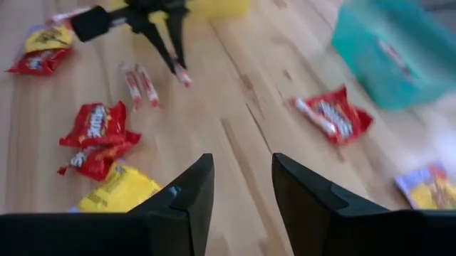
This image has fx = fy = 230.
Is this statement false or true: the shiny red packet located at (38, 62) is not to the right of the red candy packet located at (344, 121)? true
To approach the shiny red packet located at (38, 62) from the side away from the red candy packet located at (344, 121), do I come in from the right or left, in the camera view? left
In standard image coordinates, where y grows downward, which of the red candy packet located at (344, 121) or the shiny red packet located at (38, 62) has the smaller y value? the shiny red packet
